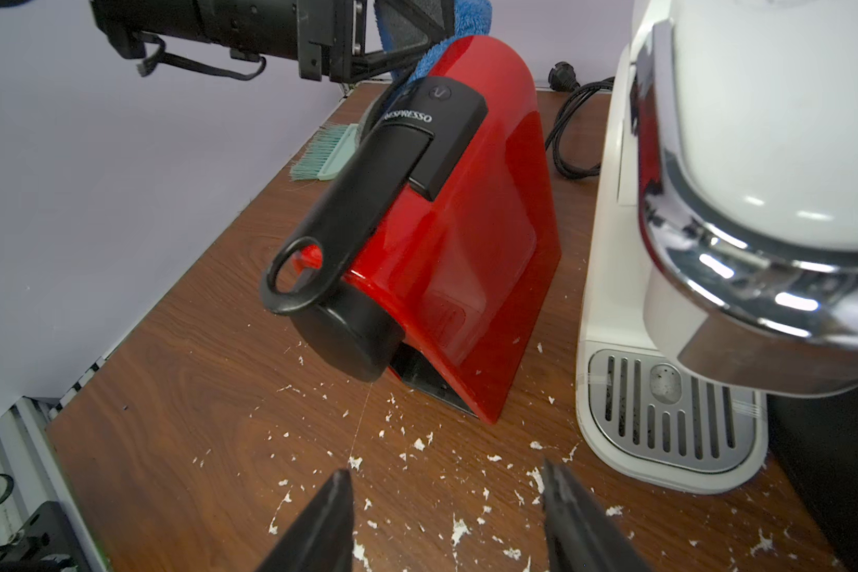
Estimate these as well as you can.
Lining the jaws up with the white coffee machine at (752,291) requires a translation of 0.07 meters to the right and 0.05 meters up.
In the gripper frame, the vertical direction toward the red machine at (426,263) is up.
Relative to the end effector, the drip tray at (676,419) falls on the right.
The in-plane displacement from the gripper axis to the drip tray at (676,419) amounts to 0.16 meters to the right and 0.09 meters down.
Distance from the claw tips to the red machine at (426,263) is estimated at 0.10 meters.
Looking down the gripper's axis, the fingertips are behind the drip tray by 0.11 meters.
